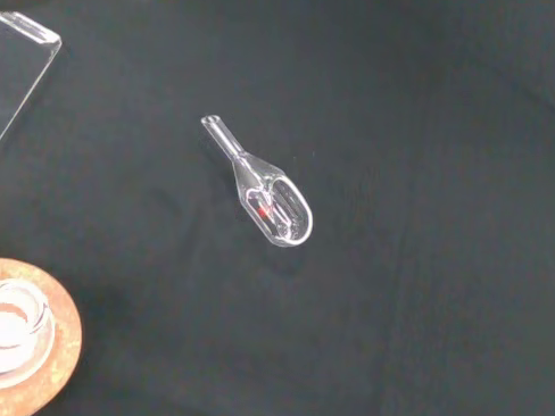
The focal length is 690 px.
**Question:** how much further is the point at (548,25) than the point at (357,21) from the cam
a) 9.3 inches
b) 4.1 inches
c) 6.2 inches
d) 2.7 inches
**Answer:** c

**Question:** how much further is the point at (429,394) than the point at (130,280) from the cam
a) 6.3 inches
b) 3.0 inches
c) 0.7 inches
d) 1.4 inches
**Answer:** b

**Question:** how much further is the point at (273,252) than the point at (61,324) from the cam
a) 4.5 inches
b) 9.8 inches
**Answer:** a

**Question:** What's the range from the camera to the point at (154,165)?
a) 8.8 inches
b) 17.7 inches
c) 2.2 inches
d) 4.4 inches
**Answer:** b

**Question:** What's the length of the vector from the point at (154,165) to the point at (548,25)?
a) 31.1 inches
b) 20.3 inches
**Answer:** b

